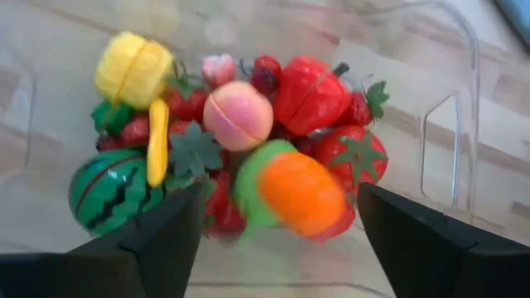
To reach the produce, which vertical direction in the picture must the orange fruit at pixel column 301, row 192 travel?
Up.
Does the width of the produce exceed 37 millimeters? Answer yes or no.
Yes.
